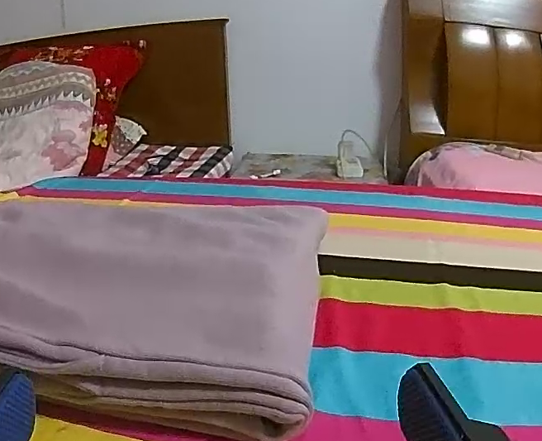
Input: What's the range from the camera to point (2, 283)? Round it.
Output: That's 0.29 metres.
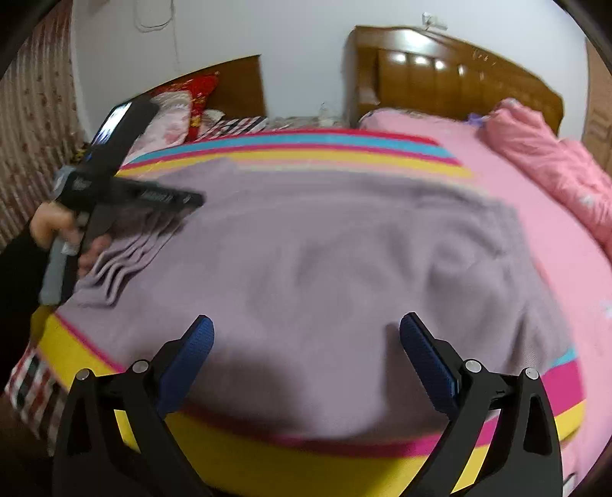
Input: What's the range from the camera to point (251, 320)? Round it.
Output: That's 0.13 metres.
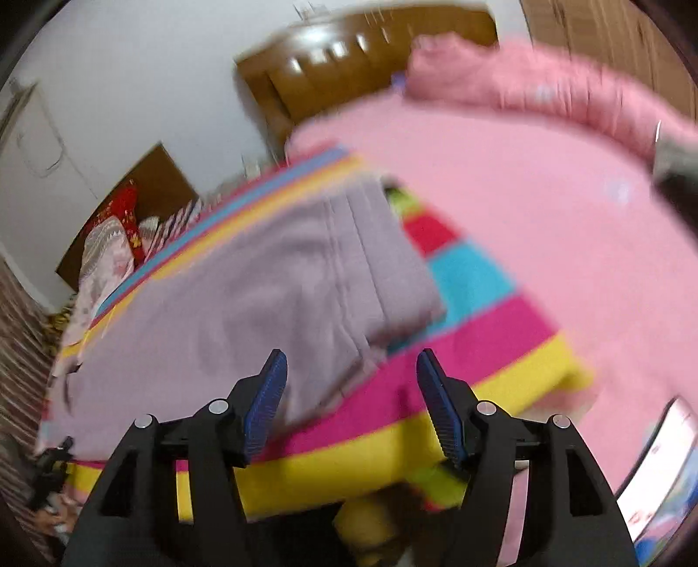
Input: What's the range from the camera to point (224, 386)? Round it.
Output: That's 0.18 metres.
